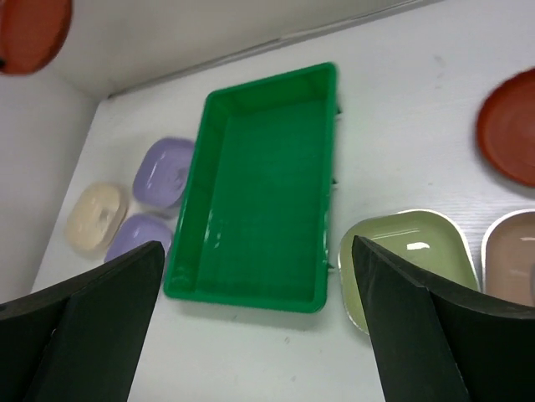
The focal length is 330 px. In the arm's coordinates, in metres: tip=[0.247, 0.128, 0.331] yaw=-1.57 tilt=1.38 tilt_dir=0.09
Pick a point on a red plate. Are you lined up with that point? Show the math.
Red plate: pixel (506, 121)
Going straight down, the gripper lands at: (381, 326)
Error right in the image ~ 0.194 m
Error up in the image ~ 0.229 m
Image right, in the arm's axes = (cos(yaw), sin(yaw)) = (cos(-1.57), sin(-1.57)) = (0.001, -1.000)
Image up, in the arm's axes = (-sin(yaw), cos(yaw)) = (1.000, 0.001)
Move = error right * image right + error up * image up = 0.194 * (0.001, -1.000) + 0.229 * (1.000, 0.001) = (0.229, -0.194) m
Goal = tip + move = (0.247, 0.128) + (0.229, -0.194) = (0.476, -0.066) m
Length of the move = sqrt(0.229**2 + (-0.194)**2) = 0.300 m
Lined up (within 0.02 m)? 0.300 >= 0.02, so no
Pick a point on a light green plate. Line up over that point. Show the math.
Light green plate: pixel (422, 236)
Going straight down, the gripper lands at: (381, 326)
Error right in the image ~ 0.066 m
Error up in the image ~ 0.098 m
Image right, in the arm's axes = (cos(yaw), sin(yaw)) = (cos(-1.57), sin(-1.57)) = (0.001, -1.000)
Image up, in the arm's axes = (-sin(yaw), cos(yaw)) = (1.000, 0.001)
Move = error right * image right + error up * image up = 0.066 * (0.001, -1.000) + 0.098 * (1.000, 0.001) = (0.098, -0.066) m
Goal = tip + move = (0.247, 0.128) + (0.098, -0.066) = (0.345, 0.062) m
Length of the move = sqrt(0.098**2 + (-0.066)**2) = 0.118 m
Lined up before the move (within 0.02 m)? 0.118 >= 0.02, so no
